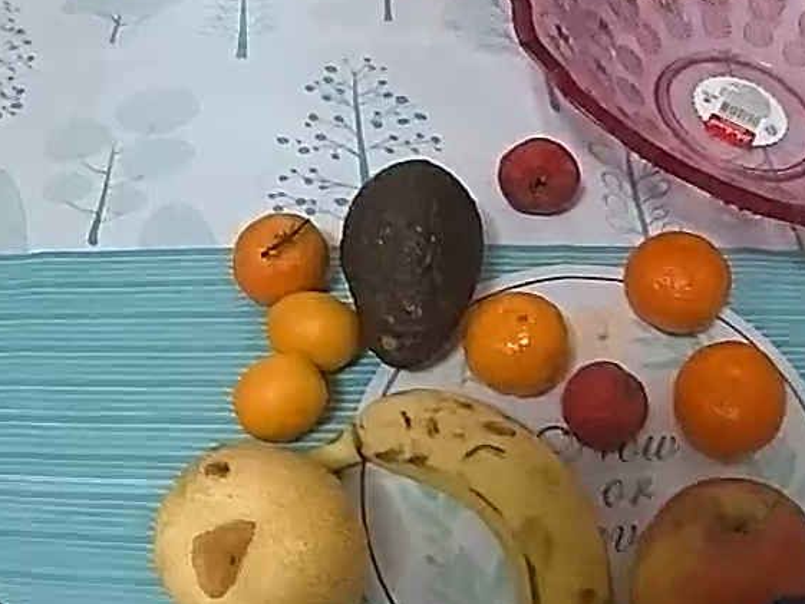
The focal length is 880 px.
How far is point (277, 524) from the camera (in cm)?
26.5
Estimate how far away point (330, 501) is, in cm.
27.5
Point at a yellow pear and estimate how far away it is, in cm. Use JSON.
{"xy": [253, 547], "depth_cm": 26.3}
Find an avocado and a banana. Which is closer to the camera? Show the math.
Avocado: pixel (412, 260), depth: about 33.0 cm
Banana: pixel (527, 532), depth: about 29.6 cm
Depths: 29.6 < 33.0
Closer: banana
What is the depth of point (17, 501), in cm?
32.9
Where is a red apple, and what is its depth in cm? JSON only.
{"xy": [721, 576], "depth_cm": 25.7}
